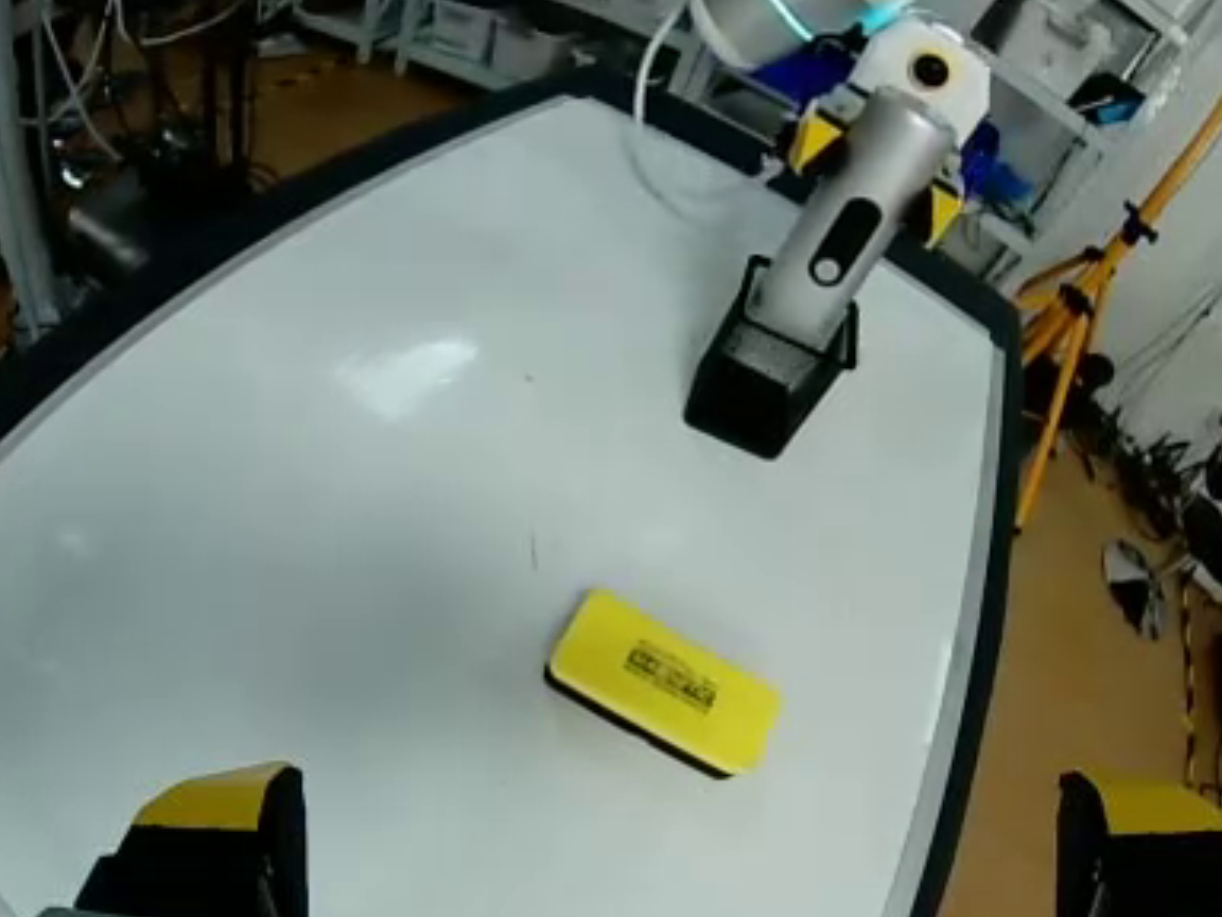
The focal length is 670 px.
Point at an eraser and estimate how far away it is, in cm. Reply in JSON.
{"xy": [660, 682], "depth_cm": 30.6}
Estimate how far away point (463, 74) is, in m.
2.063
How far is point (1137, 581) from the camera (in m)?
1.825
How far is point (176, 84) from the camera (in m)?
1.728
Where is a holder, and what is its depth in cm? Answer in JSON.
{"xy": [768, 380], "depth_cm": 40.3}
